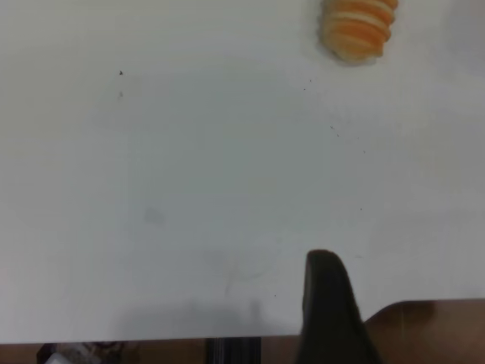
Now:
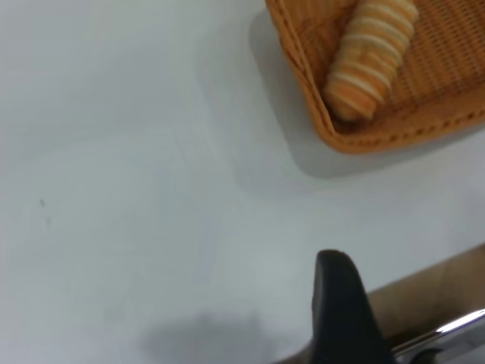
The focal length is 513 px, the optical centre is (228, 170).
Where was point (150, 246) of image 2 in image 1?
[218, 159]
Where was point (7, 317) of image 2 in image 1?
[48, 173]
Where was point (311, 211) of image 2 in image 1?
[406, 188]
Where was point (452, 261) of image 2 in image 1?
out of view
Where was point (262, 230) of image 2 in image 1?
[344, 188]
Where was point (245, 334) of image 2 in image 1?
[286, 288]
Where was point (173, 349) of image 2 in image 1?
[205, 272]
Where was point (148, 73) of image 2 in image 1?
out of view
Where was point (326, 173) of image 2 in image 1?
[437, 154]
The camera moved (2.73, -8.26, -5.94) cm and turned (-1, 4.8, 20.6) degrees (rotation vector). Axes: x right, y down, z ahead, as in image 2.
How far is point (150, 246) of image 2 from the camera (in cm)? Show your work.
Match in image 1: (218, 159)
Lens distortion: small
With the camera's turn undone = (218, 159) rotated by (1, -4.8, -20.6) degrees = (171, 162)
Shift in y = 162 - 246 = -84 px
Pixels from centre = 162 - 170 = -8 px
Depth = (focal length * move down - pixels from centre * move ahead) / shift = (513 * (-8.26) - (-8) * (-5.94)) / (-84) = (-4237.38 - 47.52) / (-84) = -4284.9 / (-84) = 51.0 cm
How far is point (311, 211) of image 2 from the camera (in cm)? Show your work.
Match in image 1: (406, 188)
Lens distortion: small
With the camera's turn undone = (406, 188) rotated by (1, -4.8, -20.6) degrees = (354, 124)
Shift in y = 124 - 211 = -87 px
Pixels from centre = 124 - 170 = -46 px
Depth = (focal length * move down - pixels from centre * move ahead) / shift = (513 * (-8.26) - (-46) * (-5.94)) / (-87) = (-4237.38 - 273.24) / (-87) = -4510.62 / (-87) = 51.8 cm
